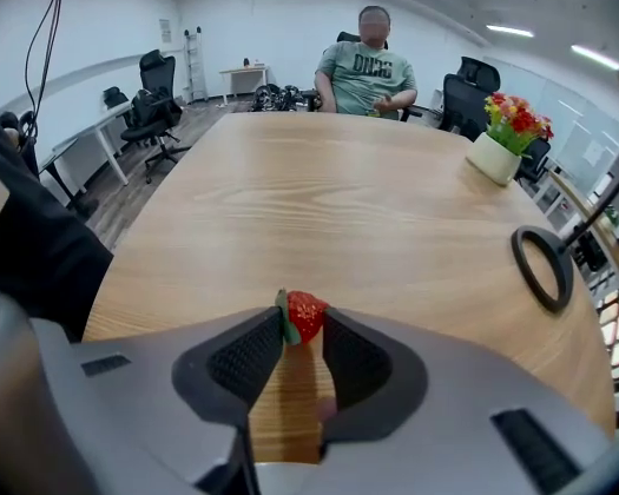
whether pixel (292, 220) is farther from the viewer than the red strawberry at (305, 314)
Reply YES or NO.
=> YES
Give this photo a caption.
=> A gripper holds a strawberry over a wooden table while a man sits at the far end.
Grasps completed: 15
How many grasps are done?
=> 15 grasps
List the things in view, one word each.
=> strawberry, gripper, table, flowers, vase, chairs, man, ladder, lights
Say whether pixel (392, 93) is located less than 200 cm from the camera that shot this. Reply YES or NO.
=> YES
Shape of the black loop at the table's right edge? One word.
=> ring
